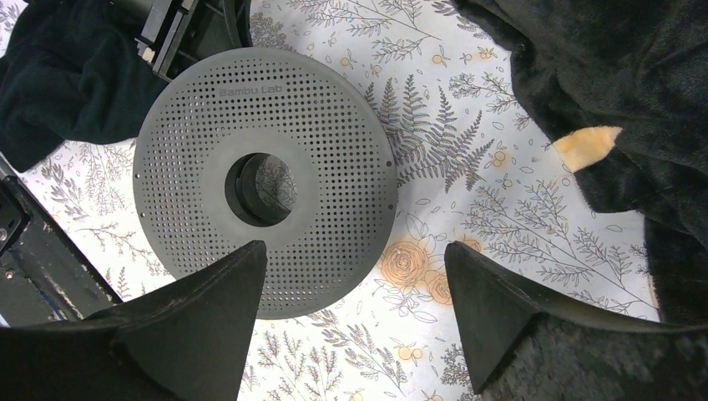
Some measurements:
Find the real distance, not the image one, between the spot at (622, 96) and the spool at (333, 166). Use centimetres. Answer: About 19 cm
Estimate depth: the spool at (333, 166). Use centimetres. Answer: About 25 cm
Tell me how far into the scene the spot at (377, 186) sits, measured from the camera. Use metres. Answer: About 0.25 m
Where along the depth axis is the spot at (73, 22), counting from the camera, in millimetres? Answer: About 411 mm
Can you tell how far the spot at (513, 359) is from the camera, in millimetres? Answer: About 85 mm
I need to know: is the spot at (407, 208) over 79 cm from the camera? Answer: No
